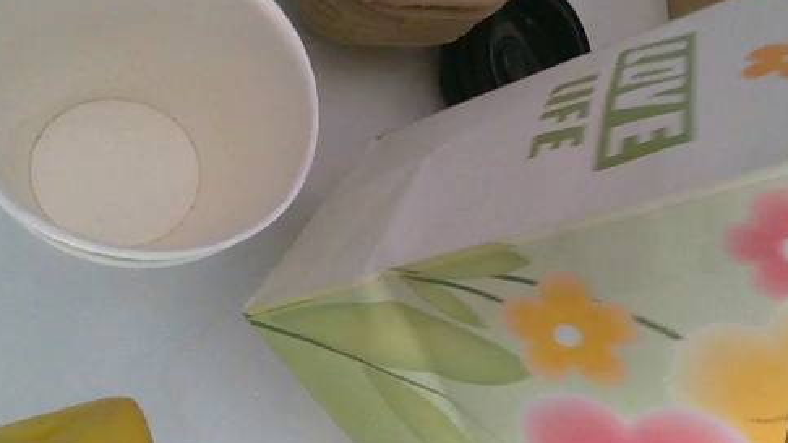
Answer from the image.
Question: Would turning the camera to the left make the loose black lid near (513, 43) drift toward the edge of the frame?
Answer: Yes.

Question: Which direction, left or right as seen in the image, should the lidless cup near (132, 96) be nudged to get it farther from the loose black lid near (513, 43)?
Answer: Left.

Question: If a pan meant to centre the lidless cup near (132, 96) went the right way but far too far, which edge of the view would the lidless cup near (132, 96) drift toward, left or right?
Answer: Right.

